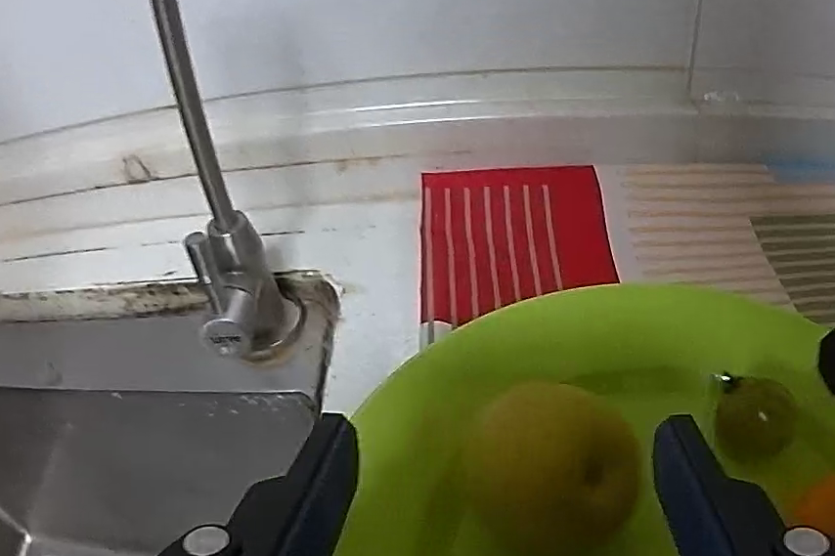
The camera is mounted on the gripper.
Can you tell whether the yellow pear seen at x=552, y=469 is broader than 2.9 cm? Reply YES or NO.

YES

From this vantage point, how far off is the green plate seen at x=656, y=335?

approx. 21.6 cm

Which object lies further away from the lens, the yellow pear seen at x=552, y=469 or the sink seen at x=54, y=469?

the sink

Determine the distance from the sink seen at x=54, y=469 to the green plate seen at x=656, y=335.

approx. 33.6 cm

